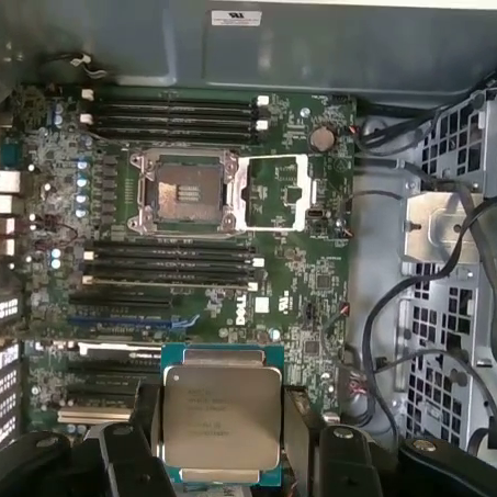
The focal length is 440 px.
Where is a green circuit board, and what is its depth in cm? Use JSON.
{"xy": [147, 255], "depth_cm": 37.7}
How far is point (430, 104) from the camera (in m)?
0.387
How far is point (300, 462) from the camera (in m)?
0.128
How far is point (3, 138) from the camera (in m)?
0.366
